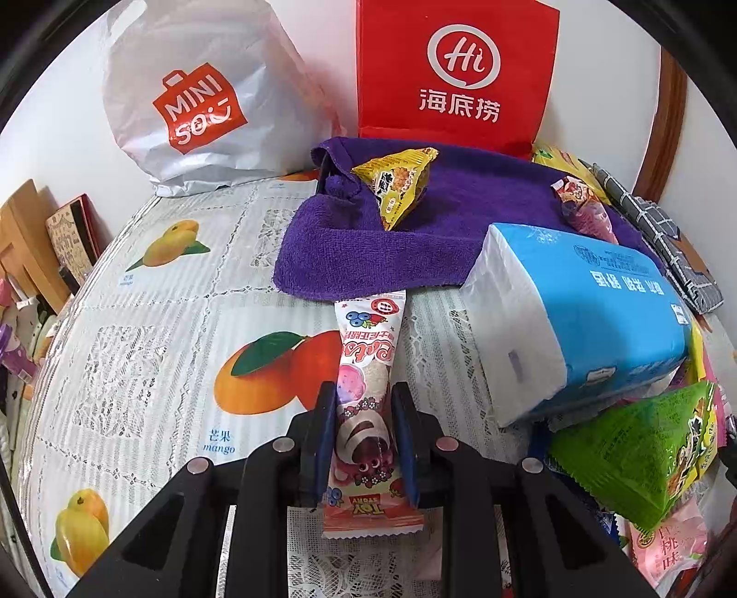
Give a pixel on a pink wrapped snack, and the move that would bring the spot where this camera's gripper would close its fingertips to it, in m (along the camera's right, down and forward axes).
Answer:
[582,207], offset (0.218, -0.146, 0.071)

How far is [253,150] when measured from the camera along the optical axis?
0.240m

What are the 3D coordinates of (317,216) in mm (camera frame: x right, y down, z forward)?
(-27, -59, 155)

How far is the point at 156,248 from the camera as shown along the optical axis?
200 mm

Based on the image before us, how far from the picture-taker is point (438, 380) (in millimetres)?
132

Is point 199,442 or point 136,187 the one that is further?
point 136,187

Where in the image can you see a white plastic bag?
(193, 101)

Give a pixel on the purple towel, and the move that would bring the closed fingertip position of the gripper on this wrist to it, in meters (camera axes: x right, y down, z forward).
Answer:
[414, 248], offset (0.027, -0.072, 0.011)

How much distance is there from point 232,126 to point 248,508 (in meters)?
0.301

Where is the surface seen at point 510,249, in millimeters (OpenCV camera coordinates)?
(64, -31, 109)

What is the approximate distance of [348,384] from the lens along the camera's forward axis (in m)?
0.111

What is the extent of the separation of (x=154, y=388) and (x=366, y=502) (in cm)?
12.4

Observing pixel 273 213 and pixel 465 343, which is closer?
pixel 465 343

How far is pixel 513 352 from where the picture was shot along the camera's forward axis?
0.355ft

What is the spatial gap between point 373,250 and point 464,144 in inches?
9.68

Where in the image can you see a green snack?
(644, 445)

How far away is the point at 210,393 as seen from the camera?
12.3cm

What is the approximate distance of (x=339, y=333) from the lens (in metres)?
0.148

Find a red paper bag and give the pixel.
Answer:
(456, 68)

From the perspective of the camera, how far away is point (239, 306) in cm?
15.8

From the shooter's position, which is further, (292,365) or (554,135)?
(554,135)

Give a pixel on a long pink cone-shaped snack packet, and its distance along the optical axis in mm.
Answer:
(365,405), 103 mm

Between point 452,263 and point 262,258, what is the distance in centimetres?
12.5
